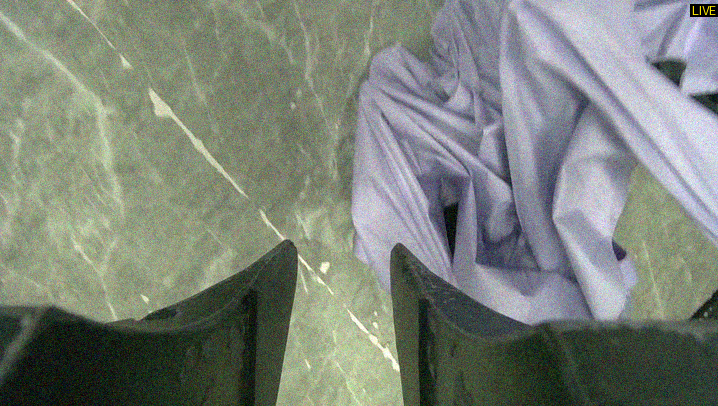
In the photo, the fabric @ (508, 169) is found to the right of the gripper.
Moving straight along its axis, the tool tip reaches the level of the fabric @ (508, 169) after 0.069 m.
